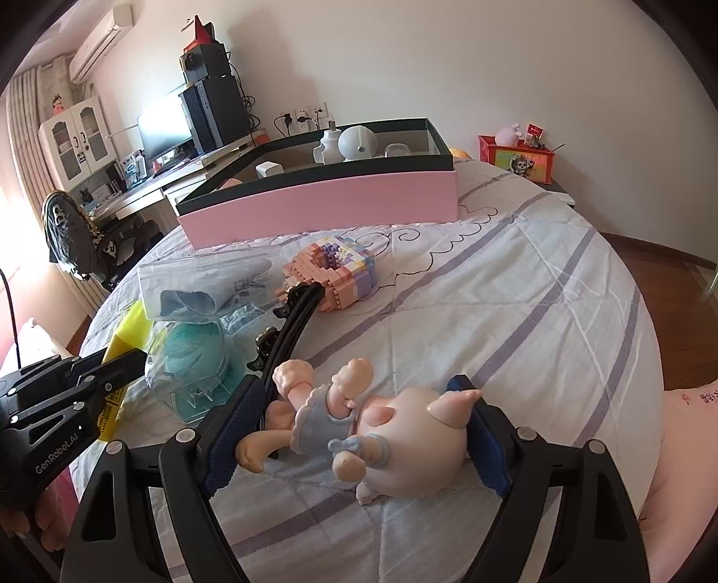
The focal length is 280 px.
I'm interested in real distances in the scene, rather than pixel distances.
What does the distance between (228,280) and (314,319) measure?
0.056m

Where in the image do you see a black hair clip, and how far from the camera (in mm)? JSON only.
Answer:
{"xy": [292, 328], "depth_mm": 136}

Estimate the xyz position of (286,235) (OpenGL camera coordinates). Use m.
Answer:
(-0.063, 0.067, -0.249)

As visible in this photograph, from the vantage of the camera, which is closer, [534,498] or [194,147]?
[534,498]

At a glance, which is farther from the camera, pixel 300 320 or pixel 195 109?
pixel 195 109

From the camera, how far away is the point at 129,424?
0.122 m

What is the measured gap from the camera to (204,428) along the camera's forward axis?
2.83 inches

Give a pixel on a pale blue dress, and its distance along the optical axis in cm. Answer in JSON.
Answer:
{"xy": [320, 424], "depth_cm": 8.2}

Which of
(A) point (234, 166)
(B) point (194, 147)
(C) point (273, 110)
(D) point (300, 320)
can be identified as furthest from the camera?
(B) point (194, 147)

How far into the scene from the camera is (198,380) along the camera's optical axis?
0.402 ft

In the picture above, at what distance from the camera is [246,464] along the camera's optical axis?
0.071 metres

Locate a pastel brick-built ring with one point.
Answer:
(332, 274)

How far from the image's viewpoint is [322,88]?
1034 millimetres

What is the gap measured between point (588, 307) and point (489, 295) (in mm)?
68

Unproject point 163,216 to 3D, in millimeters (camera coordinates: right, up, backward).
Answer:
(-1570, 752, -1802)

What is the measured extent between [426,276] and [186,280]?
0.141 meters

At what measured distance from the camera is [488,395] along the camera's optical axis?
107 mm

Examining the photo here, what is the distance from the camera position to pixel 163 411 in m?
0.129

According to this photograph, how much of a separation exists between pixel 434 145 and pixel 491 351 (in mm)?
271

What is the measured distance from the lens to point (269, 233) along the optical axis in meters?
0.252
